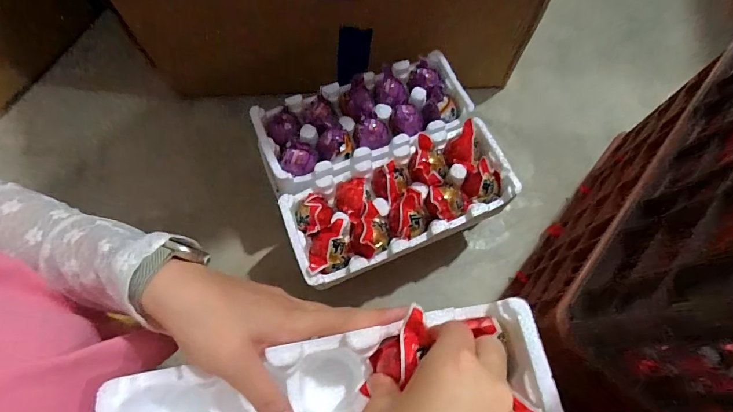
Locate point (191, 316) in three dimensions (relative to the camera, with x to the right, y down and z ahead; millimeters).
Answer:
(-114, 72, 255)

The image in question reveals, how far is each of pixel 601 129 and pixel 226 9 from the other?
669mm

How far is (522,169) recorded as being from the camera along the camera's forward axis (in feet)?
2.269

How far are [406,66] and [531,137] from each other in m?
0.290

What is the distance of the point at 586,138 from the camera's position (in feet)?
2.335

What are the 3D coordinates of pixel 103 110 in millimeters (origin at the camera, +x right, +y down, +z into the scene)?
(-468, -171, 698)

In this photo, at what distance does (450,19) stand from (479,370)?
1.775 ft

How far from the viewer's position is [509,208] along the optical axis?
0.647 m

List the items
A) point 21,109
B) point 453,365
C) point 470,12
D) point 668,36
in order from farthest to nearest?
point 668,36, point 21,109, point 470,12, point 453,365

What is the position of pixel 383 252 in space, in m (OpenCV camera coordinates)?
(0.020, 0.057, 0.483)

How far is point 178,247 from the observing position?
0.894ft

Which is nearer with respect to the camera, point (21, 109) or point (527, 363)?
point (527, 363)

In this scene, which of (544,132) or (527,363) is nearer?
(527,363)

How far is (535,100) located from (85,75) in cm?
80.0

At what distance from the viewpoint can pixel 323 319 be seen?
281 mm

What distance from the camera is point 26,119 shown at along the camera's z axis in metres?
0.663

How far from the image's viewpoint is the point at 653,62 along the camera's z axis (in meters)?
0.755

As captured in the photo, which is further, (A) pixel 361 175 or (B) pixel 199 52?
(B) pixel 199 52

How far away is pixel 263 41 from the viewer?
641 mm

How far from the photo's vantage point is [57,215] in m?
0.295

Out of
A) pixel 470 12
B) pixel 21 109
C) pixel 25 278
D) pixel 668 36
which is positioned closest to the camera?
pixel 25 278

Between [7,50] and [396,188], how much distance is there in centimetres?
65.9

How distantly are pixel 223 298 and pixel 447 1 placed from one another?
0.497 metres
